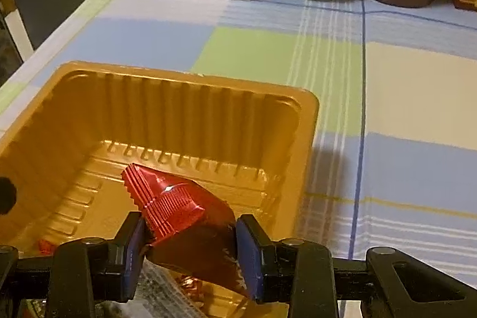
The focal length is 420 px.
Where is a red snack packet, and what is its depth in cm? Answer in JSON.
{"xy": [193, 224], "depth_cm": 12.6}
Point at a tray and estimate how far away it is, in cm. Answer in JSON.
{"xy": [239, 137], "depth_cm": 31.4}
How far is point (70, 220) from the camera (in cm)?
30.5
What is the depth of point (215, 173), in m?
0.33
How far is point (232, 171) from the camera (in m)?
0.32
